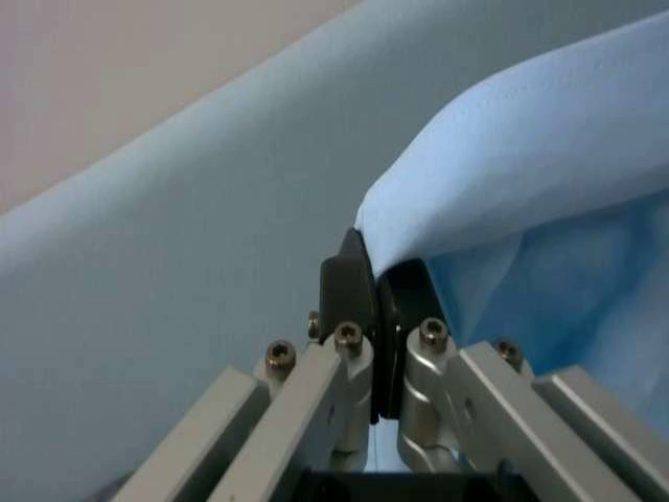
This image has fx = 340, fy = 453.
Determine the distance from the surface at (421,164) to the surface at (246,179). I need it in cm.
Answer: 36.6
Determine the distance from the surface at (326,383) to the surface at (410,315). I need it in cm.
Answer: 3.6
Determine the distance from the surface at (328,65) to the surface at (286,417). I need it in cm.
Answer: 40.7
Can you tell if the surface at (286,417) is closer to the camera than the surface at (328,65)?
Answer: yes
